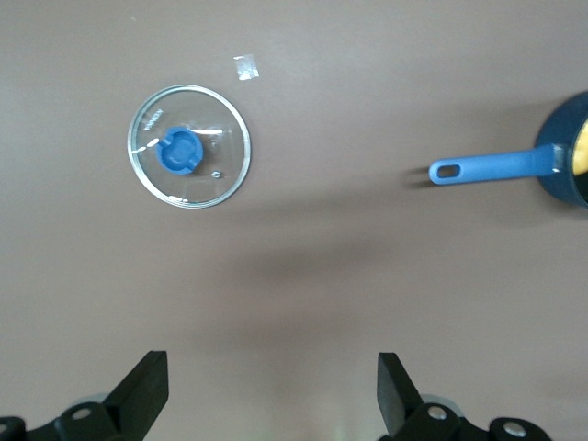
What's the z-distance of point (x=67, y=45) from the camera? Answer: 47.7cm.
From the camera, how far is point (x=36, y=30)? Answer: 47.3cm.
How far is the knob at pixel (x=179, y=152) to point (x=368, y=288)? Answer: 34.3cm.
